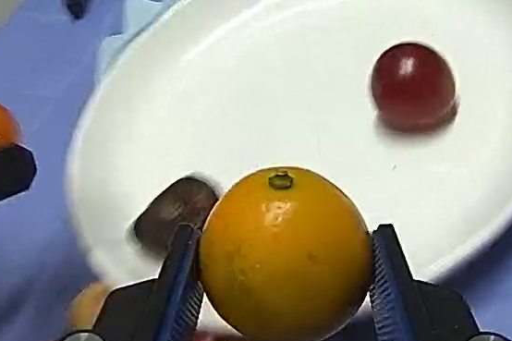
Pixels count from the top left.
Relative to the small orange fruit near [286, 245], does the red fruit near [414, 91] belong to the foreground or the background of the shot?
The background.
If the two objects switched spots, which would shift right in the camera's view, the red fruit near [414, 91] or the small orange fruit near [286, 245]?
The small orange fruit.
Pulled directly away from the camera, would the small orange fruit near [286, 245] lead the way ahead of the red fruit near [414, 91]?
No.
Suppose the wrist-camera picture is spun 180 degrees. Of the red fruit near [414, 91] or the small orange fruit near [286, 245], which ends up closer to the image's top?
The small orange fruit.
